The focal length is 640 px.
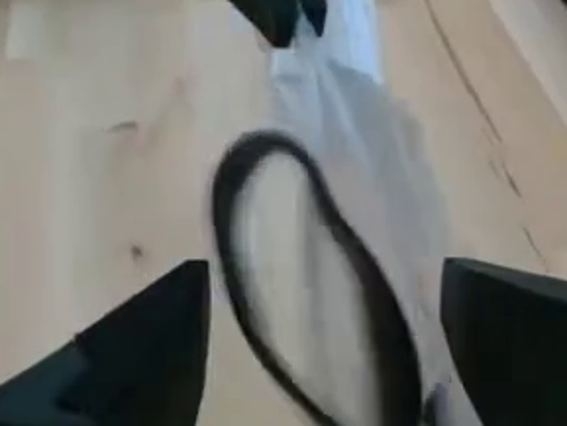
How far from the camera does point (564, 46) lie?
1.433ft

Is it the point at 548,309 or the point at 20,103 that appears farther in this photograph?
the point at 20,103

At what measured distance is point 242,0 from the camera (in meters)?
0.14

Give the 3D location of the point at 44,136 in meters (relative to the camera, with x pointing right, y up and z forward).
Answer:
(-0.152, 0.049, 0.396)

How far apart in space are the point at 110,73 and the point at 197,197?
12.4 centimetres

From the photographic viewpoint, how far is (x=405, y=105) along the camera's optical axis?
1.339ft

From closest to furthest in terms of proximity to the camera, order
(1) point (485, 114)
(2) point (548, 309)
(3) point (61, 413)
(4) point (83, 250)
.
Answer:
(3) point (61, 413) → (2) point (548, 309) → (4) point (83, 250) → (1) point (485, 114)

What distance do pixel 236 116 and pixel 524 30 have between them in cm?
21.6

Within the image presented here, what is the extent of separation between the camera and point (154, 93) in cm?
41.6

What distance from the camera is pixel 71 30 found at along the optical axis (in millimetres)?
452

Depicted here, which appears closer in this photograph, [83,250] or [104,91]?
[83,250]

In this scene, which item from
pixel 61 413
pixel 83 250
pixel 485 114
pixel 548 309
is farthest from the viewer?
pixel 485 114

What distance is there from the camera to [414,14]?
0.46m

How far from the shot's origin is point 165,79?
0.42 meters

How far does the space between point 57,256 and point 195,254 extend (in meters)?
0.08

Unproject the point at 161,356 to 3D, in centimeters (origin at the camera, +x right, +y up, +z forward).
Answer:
(-1.4, -1.6, 7.3)

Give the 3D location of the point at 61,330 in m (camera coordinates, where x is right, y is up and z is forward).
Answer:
(-0.113, -0.060, 0.323)

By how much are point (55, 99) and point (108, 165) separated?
2.87 inches

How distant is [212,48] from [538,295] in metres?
0.39

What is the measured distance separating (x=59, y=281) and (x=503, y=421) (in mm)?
290

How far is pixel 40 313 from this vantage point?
329mm

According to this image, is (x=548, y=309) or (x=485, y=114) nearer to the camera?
(x=548, y=309)

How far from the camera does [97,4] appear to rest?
46.9 centimetres
